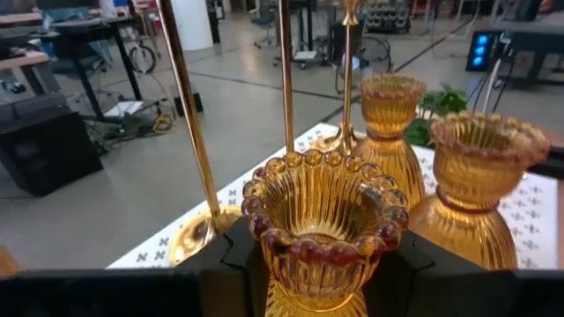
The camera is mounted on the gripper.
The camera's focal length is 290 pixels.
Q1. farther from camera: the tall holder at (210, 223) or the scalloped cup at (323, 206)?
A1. tall holder

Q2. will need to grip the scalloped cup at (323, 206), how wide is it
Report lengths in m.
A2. 0.043

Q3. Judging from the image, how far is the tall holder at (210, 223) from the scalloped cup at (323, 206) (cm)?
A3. 9.8

